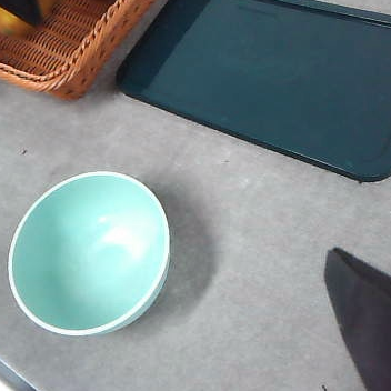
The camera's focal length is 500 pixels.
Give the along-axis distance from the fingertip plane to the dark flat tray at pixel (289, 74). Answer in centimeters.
34
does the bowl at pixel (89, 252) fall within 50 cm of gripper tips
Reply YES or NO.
YES.
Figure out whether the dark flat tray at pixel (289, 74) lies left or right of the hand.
right
